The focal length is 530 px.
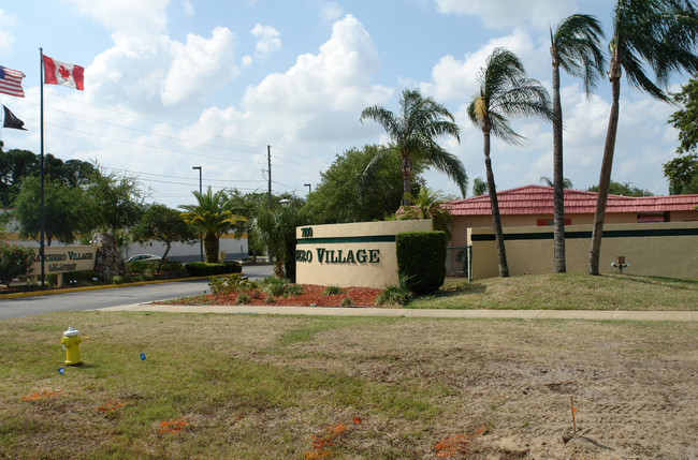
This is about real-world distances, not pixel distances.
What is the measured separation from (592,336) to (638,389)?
331 cm

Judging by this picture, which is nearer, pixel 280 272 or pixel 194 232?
pixel 280 272

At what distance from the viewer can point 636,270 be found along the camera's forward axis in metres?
17.7

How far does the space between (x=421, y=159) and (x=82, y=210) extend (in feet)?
70.6

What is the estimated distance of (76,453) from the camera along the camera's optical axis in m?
4.75

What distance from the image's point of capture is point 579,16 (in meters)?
16.1

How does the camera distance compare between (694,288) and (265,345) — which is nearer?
(265,345)

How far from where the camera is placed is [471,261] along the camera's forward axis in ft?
64.2

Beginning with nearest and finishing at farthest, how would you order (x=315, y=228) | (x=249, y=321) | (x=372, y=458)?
(x=372, y=458) → (x=249, y=321) → (x=315, y=228)

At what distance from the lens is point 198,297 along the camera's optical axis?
18.6 metres

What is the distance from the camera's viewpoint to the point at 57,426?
5.35 meters

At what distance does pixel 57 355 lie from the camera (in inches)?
336

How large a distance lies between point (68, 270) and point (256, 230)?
10969mm

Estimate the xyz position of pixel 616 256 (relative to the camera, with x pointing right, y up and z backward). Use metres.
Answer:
(9.03, -0.91, -17.88)

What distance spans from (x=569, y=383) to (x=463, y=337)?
10.1ft

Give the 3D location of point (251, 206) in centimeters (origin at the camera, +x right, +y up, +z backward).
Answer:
(-1014, 247, -5534)

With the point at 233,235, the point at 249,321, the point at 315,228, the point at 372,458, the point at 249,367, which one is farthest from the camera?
the point at 233,235

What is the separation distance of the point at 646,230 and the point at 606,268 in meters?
1.82

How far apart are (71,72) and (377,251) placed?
16972mm

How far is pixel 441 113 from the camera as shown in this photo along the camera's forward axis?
23.4 metres

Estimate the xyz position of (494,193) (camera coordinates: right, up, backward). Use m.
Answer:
(4.99, 1.25, -18.17)

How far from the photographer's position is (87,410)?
19.0 ft

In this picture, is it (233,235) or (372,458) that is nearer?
(372,458)
